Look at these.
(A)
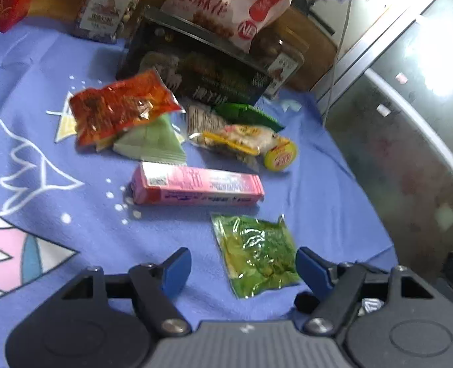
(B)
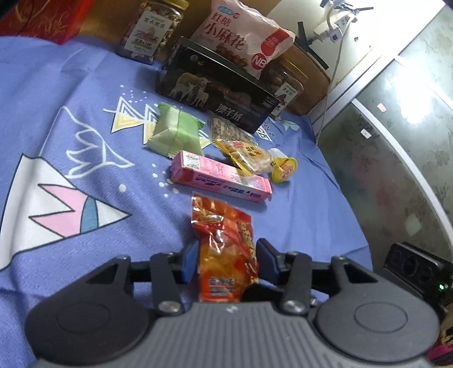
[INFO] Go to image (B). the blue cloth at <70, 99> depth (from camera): 14.4 cm.
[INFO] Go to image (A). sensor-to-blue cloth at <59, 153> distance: 14.9 cm.
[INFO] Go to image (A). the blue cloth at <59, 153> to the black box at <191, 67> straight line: 18.9 cm.
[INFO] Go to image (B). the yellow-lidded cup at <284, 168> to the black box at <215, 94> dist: 15.7 cm.
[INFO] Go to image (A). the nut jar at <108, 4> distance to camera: 26.5 cm.
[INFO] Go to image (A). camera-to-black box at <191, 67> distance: 27.4 cm.
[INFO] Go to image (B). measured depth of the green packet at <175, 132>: 20.0 cm.
